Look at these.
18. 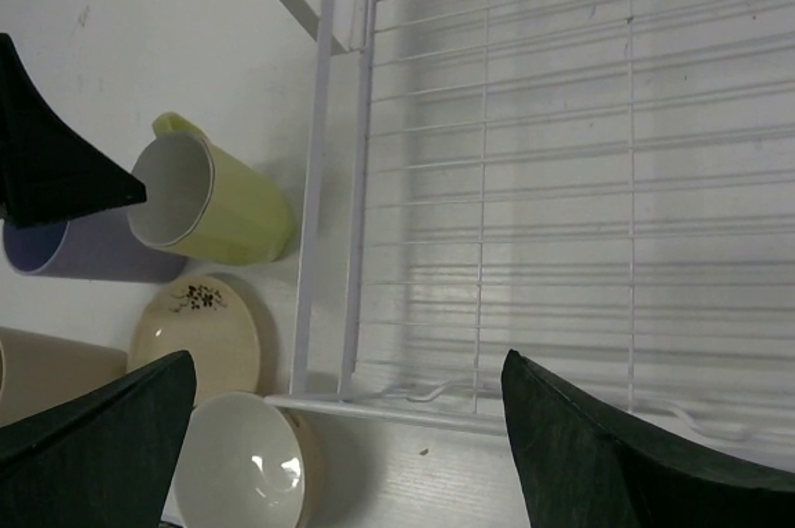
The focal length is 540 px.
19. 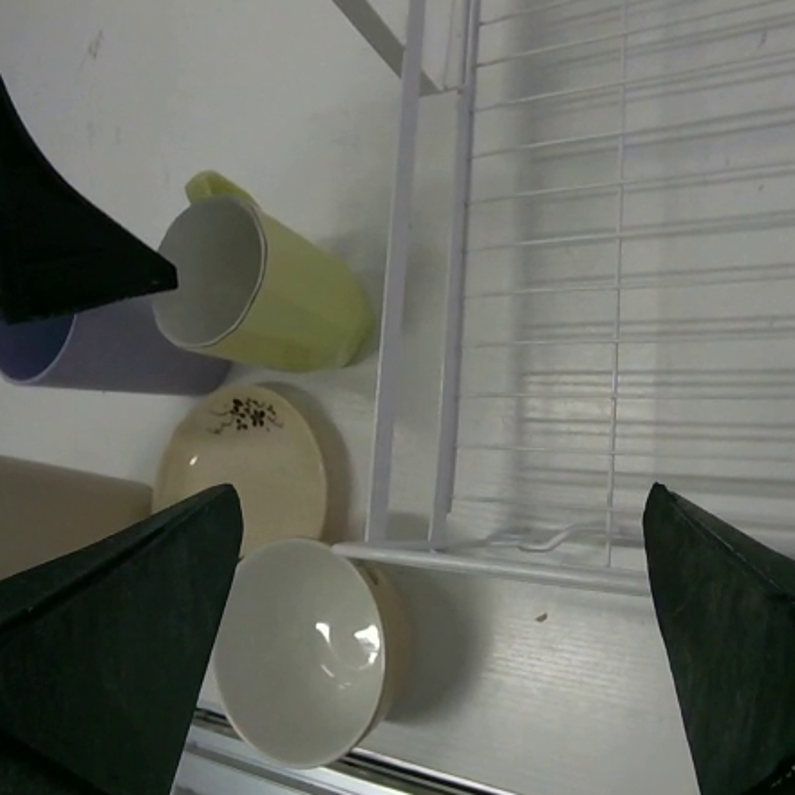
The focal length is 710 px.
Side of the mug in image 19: left.
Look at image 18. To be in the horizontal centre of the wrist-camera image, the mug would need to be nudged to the right.
